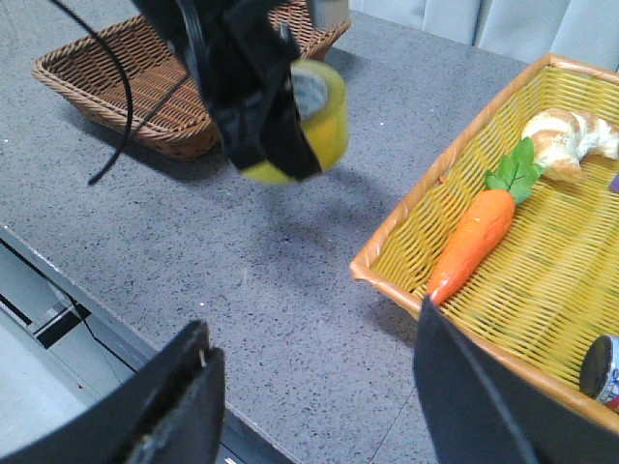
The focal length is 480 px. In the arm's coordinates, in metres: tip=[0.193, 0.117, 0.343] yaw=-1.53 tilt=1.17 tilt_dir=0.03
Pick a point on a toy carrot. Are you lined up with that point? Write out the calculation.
Toy carrot: pixel (485, 224)
Where the gripper would land if lowered straight down: below the image
Error right in the image ≈ 0.149 m
Error up in the image ≈ 0.230 m
Image right, in the arm's axes = (cos(yaw), sin(yaw)) = (cos(-1.53), sin(-1.53)) = (0.041, -0.999)
Image up, in the arm's axes = (-sin(yaw), cos(yaw)) = (0.999, 0.041)
Move = error right × image right + error up × image up = 0.149 × (0.041, -0.999) + 0.230 × (0.999, 0.041) = (0.236, -0.139) m
New position = tip + move = (0.193, 0.117) + (0.236, -0.139) = (0.429, -0.022) m
Distance to move = √(0.236² + (-0.139)²) = 0.274 m
Lined up (within 0.02 m)? 0.274 ≥ 0.02, so no
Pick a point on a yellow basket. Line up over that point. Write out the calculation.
Yellow basket: pixel (540, 299)
Where the gripper would land if lowered straight down: below the image
Error right in the image ≈ 0.187 m
Error up in the image ≈ 0.179 m
Image right, in the arm's axes = (cos(yaw), sin(yaw)) = (cos(-1.53), sin(-1.53)) = (0.041, -0.999)
Image up, in the arm's axes = (-sin(yaw), cos(yaw)) = (0.999, 0.041)
Move = error right × image right + error up × image up = 0.187 × (0.041, -0.999) + 0.179 × (0.999, 0.041) = (0.186, -0.179) m
New position = tip + move = (0.193, 0.117) + (0.186, -0.179) = (0.379, -0.062) m
Distance to move = √(0.186² + (-0.179)²) = 0.258 m
Already lined up (within 0.02 m)? 0.258 ≥ 0.02, so no
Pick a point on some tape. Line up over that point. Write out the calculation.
Tape: pixel (319, 86)
Where the gripper would land if lowered straight down: below the image
Error right in the image ≈ 0.008 m
Error up in the image ≈ 0.289 m
Image right, in the arm's axes = (cos(yaw), sin(yaw)) = (cos(-1.53), sin(-1.53)) = (0.041, -0.999)
Image up, in the arm's axes = (-sin(yaw), cos(yaw)) = (0.999, 0.041)
Move = error right × image right + error up × image up = 0.008 × (0.041, -0.999) + 0.289 × (0.999, 0.041) = (0.289, 0.004) m
New position = tip + move = (0.193, 0.117) + (0.289, 0.004) = (0.482, 0.121) m
Distance to move = √(0.289² + 0.004²) = 0.289 m
Already lined up (within 0.02 m)? 0.289 ≥ 0.02, so no
